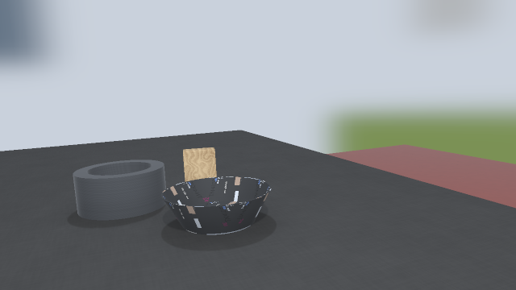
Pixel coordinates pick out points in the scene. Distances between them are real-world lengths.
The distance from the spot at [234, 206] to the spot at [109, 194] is 15.9 cm.
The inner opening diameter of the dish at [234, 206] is 11.2 cm.
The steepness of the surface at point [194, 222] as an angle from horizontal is 61 deg.
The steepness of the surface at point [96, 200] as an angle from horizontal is 90 deg.
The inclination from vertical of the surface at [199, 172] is 0 deg.
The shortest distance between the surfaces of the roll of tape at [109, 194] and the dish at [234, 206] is 3.4 cm.
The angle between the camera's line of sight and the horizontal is 9 deg.
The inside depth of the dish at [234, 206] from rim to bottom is 2.6 cm.
